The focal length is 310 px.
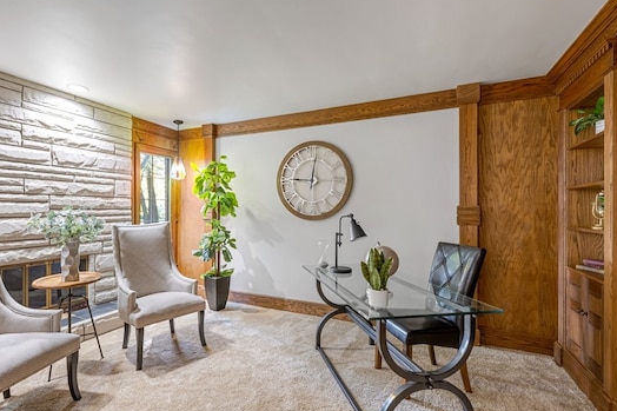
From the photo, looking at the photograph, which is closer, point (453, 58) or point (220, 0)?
point (220, 0)

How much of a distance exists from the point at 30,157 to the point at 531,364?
15.0 feet

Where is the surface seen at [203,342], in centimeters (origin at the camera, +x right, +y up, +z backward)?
(-95, -122, -269)

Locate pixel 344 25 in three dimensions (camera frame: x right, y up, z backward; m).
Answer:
(0.21, 1.12, -2.02)

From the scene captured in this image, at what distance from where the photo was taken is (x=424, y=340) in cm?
200

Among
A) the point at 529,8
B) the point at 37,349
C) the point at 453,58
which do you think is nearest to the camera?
the point at 37,349

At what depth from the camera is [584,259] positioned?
253 centimetres

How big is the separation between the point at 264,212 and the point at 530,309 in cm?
282

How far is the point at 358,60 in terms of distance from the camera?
2.51 metres

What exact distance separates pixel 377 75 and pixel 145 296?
2.82 metres

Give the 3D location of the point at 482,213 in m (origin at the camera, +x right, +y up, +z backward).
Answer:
(1.58, -0.08, -3.06)

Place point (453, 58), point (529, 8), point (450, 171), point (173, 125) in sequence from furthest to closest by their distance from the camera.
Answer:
point (173, 125)
point (450, 171)
point (453, 58)
point (529, 8)

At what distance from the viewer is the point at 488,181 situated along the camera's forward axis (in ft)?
10.1

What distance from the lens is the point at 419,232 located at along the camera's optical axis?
326 cm

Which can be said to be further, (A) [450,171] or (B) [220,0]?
(A) [450,171]

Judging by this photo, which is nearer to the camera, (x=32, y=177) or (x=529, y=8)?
(x=529, y=8)

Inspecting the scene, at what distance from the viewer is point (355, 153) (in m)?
3.53

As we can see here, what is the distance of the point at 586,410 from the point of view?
2054 mm

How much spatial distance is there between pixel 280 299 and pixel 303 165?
1643mm

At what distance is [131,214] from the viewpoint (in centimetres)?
360

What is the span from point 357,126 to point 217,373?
2.75 m

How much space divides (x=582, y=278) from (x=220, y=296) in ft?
10.8

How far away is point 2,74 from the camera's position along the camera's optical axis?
2426mm
